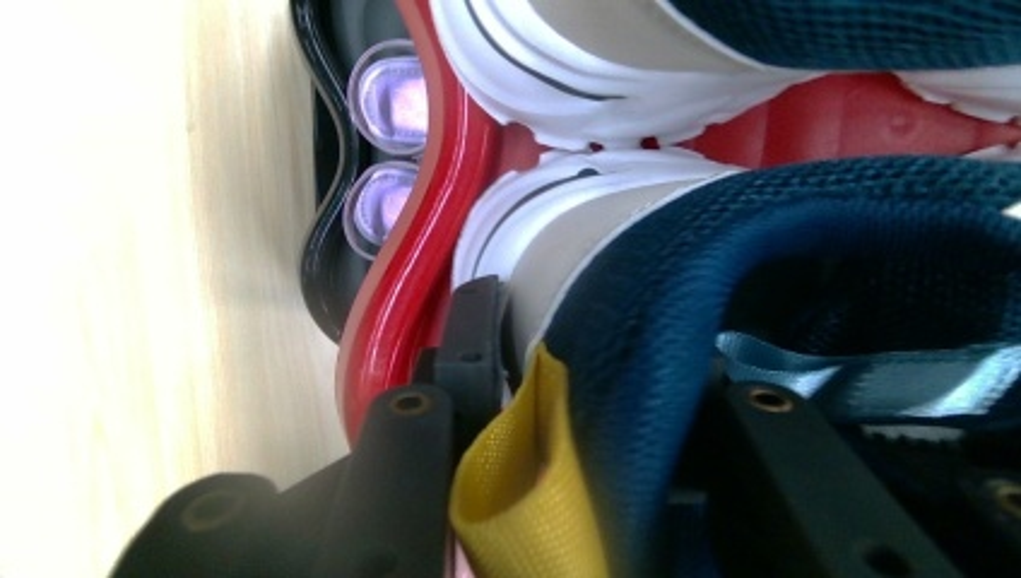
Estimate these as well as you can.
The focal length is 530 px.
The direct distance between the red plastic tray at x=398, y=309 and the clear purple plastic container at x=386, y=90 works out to 20.9 centimeters.
